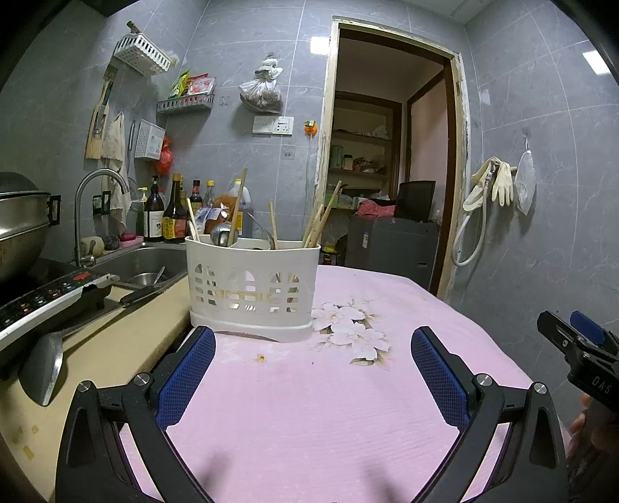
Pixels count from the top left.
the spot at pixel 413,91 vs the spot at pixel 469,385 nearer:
spot at pixel 469,385
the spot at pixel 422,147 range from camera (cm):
165.0
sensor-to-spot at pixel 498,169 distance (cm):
75.1
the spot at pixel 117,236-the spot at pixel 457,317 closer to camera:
spot at pixel 457,317
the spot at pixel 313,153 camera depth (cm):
92.9
